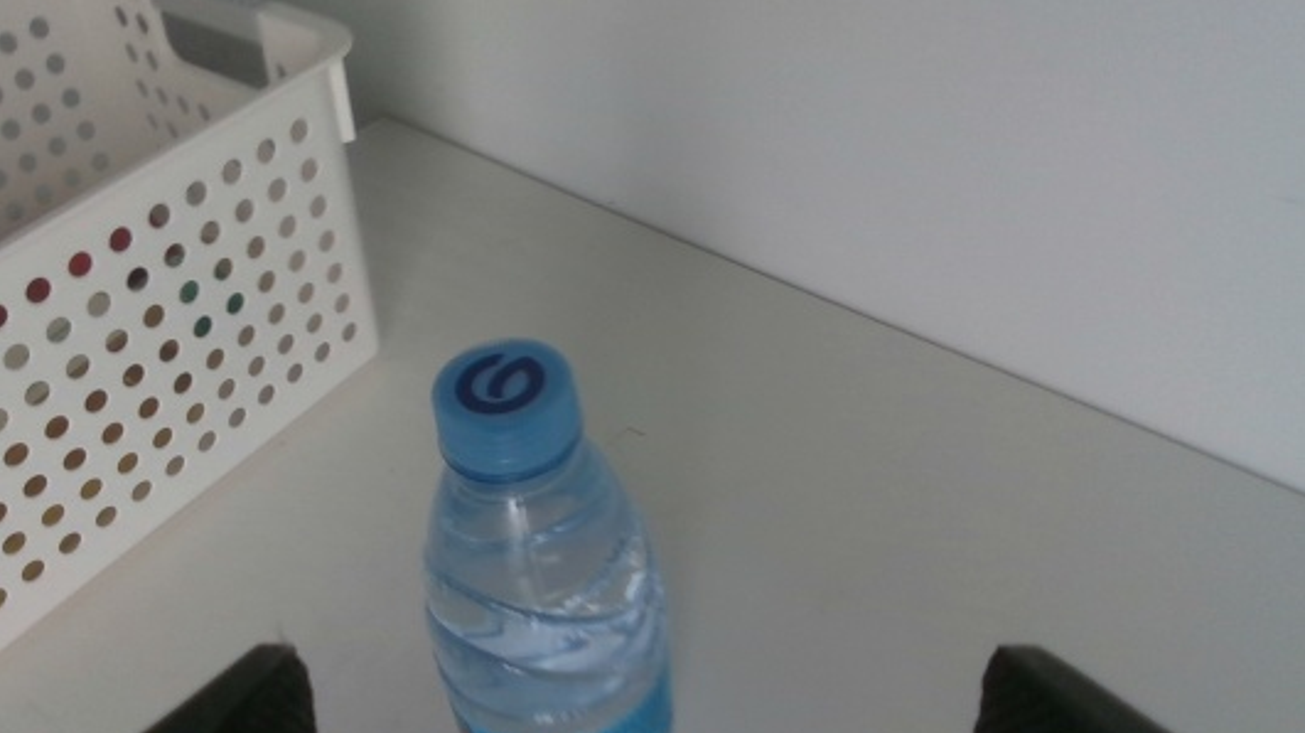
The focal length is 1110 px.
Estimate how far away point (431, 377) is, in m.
0.502
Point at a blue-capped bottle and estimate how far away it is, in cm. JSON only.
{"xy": [541, 571], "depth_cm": 25.0}
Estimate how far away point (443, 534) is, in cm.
25.8
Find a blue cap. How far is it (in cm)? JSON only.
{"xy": [507, 412], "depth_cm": 23.1}
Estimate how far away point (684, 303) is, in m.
0.522
